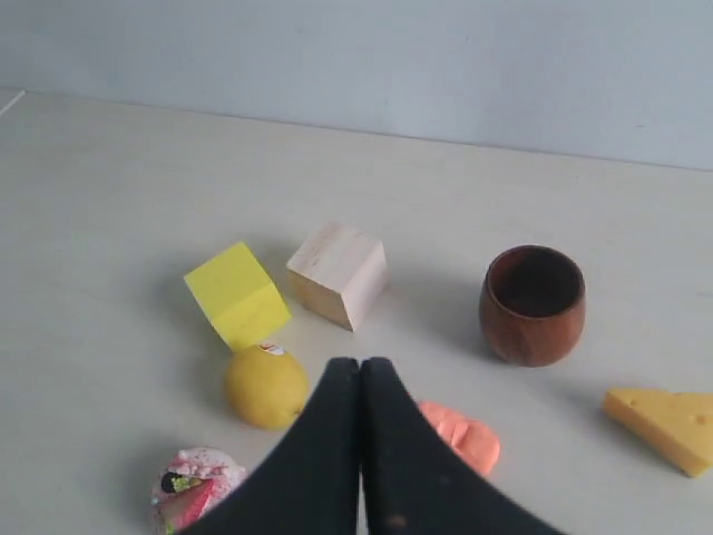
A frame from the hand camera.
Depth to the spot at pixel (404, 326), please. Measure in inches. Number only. 18.7
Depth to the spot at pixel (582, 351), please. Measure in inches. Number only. 16.9
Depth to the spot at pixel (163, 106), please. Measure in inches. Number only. 30.2
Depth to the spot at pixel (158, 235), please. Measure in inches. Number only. 23.9
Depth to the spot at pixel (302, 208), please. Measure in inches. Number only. 23.2
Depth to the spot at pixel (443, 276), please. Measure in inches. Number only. 19.6
